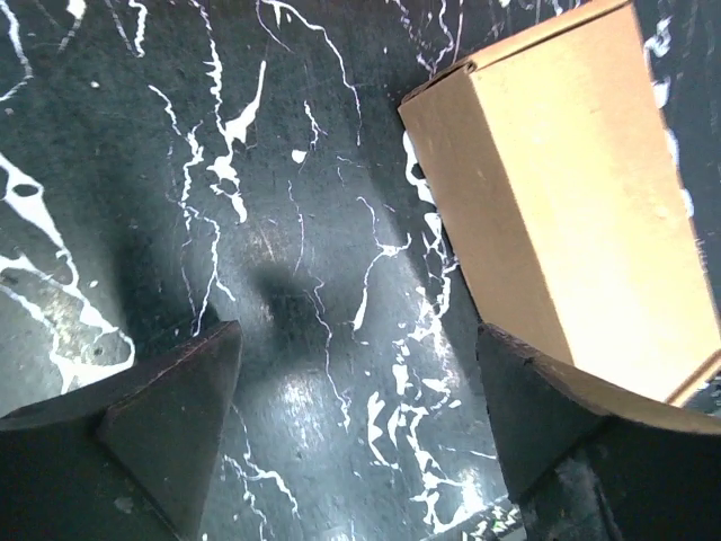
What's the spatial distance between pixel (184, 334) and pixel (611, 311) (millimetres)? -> 177 mm
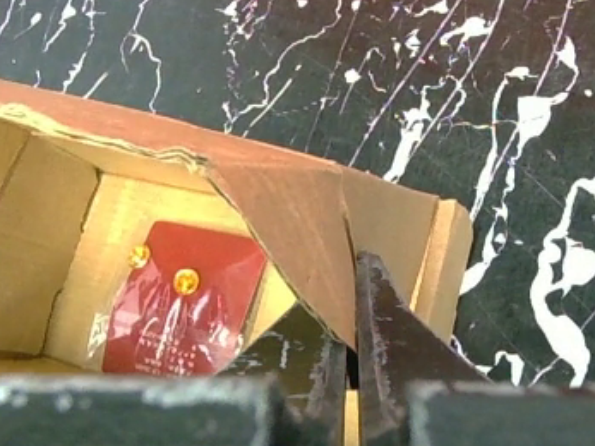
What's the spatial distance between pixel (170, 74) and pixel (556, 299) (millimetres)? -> 204 mm
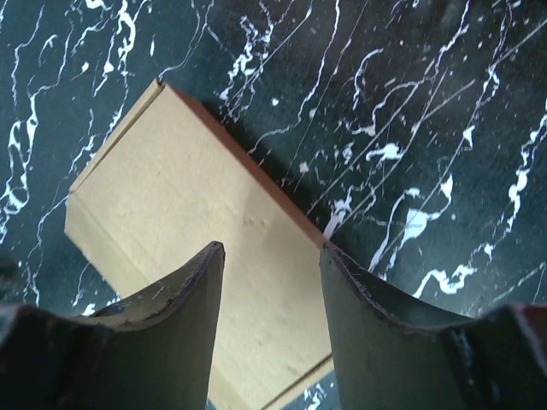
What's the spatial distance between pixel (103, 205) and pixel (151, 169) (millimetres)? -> 40 mm
